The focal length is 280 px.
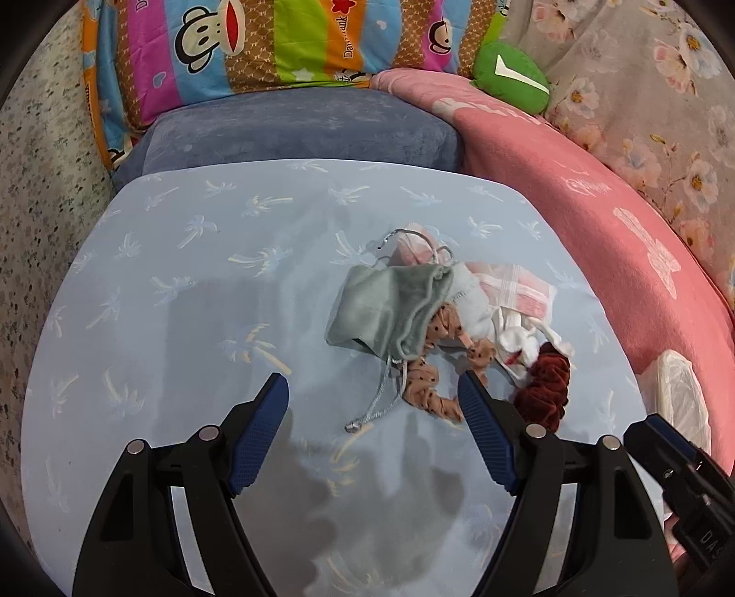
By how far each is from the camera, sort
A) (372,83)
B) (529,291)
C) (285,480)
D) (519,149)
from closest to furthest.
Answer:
(285,480) → (529,291) → (519,149) → (372,83)

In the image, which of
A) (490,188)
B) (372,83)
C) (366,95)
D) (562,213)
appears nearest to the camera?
(490,188)

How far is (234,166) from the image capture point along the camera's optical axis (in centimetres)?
31.7

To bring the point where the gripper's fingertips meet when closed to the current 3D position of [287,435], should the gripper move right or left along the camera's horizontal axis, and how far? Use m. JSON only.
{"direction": "left", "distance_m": 0.052}

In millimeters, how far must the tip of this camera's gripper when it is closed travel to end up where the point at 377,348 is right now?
54

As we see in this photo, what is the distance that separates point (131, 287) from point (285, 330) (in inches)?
6.40

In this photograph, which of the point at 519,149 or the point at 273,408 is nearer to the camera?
the point at 273,408

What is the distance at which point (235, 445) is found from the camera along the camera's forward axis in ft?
0.224

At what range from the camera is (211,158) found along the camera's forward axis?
348 millimetres

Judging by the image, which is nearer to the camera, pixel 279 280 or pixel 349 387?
pixel 349 387

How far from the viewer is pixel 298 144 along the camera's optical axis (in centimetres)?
42.1

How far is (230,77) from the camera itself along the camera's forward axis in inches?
18.95

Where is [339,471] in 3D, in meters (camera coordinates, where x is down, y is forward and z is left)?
(0.100, 0.143, 0.020)

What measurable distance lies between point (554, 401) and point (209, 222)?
13.24 inches

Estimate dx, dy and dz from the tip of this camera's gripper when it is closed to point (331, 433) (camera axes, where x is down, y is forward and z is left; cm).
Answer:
(4.5, 2.6, 2.5)

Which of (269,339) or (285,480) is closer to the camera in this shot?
(285,480)

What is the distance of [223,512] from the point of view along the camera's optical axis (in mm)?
44

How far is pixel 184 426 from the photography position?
138 millimetres

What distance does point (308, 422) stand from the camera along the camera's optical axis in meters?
0.158

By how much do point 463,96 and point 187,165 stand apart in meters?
0.730

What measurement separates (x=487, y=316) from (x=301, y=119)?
1.665ft

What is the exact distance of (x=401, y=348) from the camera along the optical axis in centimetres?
16.2

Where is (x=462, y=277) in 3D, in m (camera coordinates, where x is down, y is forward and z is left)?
(-0.017, 0.191, -0.062)

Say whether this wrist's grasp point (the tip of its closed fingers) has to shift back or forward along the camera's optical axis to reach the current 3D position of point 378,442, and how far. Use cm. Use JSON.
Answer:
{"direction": "forward", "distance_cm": 2.7}

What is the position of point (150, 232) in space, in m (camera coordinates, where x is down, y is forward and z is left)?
(-0.075, 0.229, 0.242)

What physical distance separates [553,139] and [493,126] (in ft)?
0.985

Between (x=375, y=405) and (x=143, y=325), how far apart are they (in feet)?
0.628
